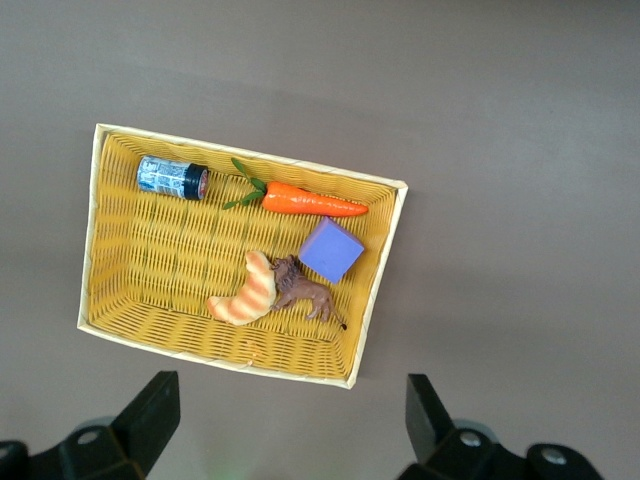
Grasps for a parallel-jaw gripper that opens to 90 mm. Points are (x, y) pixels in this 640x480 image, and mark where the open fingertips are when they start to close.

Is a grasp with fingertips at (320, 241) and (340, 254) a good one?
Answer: No

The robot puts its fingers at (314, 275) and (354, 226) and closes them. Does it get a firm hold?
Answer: Yes

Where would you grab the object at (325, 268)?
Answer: [[304, 230], [355, 265]]

